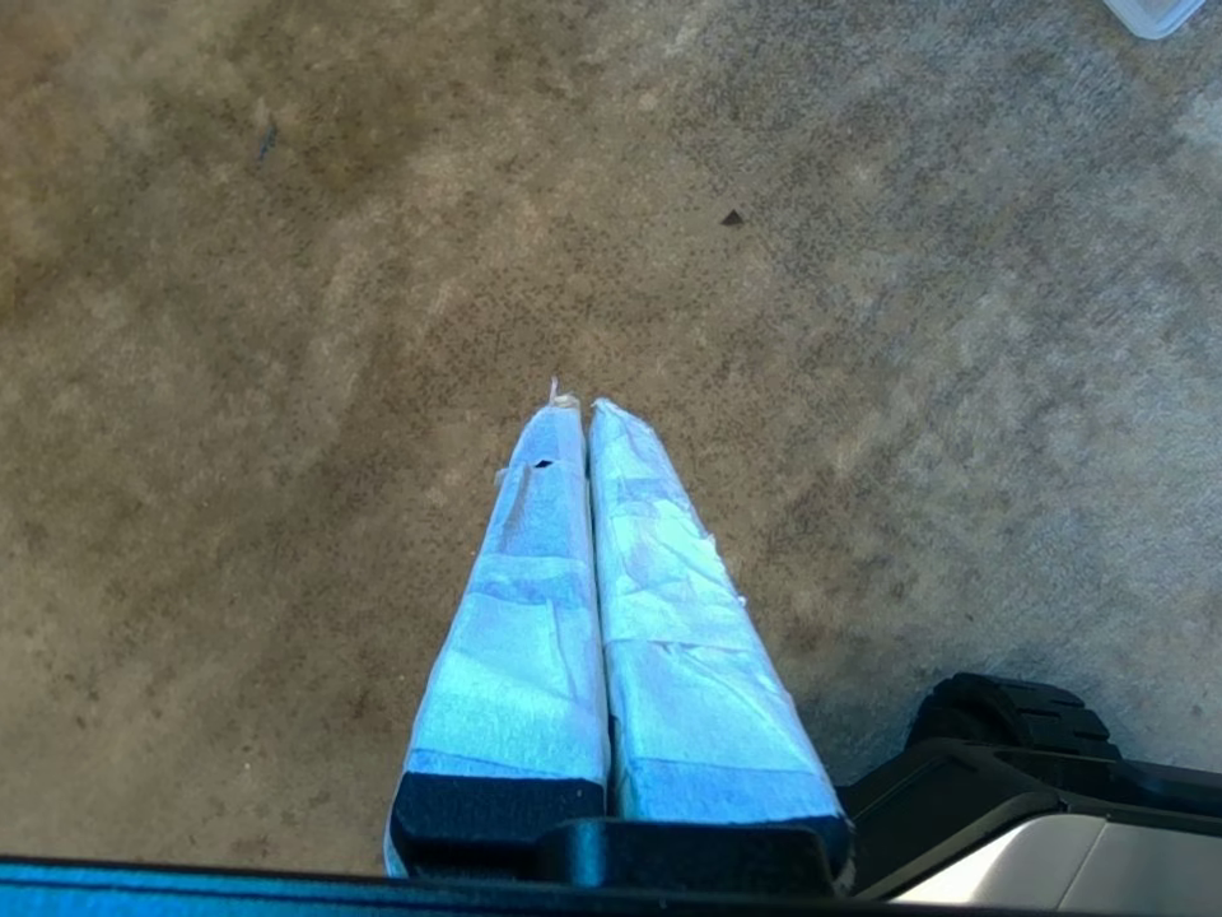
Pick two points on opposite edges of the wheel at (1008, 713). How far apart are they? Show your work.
Real size ≈ 10.8 cm
Endpoints: (919, 708), (1100, 720)
Apparent size = √((1100 - 919)² + (720 - 708)²) = 181 px
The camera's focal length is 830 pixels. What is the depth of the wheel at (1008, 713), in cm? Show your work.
Depth = focal length × real size / apparent size = 830 × 10.8 / 181 = 49.5 cm
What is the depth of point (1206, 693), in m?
0.590
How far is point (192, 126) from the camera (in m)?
0.554
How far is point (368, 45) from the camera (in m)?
0.553
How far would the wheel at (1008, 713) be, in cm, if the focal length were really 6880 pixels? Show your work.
Depth = focal length × real size / apparent size = 6880 × 10.8 / 181 = 410.5 cm
